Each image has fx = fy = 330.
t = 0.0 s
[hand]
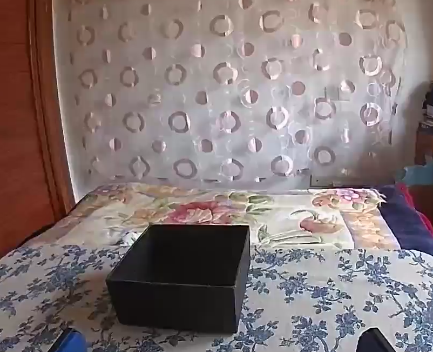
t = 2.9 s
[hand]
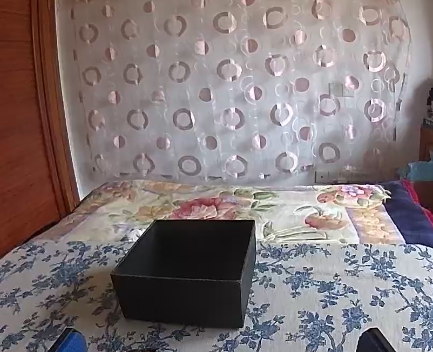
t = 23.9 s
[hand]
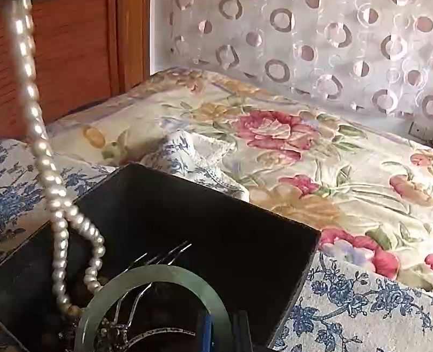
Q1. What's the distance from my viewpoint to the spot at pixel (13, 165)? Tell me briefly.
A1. Somewhere near 0.32 m.

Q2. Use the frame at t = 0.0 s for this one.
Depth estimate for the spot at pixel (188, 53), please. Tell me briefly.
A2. 2.10 m or so.

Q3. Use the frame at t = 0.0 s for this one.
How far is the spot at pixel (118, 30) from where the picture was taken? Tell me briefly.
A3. 2.10 m from the camera.

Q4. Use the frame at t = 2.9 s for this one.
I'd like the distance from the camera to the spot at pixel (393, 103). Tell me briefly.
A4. Approximately 1.96 m.

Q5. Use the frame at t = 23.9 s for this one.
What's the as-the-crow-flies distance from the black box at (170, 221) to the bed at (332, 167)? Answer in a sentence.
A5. It comes to 0.79 m.

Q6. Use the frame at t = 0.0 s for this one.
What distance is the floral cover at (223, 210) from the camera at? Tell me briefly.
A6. Roughly 1.35 m from the viewpoint.

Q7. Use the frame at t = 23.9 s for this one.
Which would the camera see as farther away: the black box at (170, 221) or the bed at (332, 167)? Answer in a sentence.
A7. The bed is deeper.

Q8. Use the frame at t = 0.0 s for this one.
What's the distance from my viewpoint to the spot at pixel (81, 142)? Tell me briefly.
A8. Maybe 2.36 m.

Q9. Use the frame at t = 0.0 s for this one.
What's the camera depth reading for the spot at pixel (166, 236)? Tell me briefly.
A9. 0.41 m from the camera.

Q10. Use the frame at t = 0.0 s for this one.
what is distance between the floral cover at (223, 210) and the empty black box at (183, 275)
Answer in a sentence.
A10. That's roughly 0.95 m.

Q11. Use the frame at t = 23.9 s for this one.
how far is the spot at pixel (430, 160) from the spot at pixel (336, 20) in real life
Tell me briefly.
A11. roughly 1.04 m

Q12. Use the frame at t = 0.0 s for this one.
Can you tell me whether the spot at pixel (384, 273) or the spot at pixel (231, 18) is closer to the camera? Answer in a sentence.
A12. The spot at pixel (384, 273) is closer to the camera.

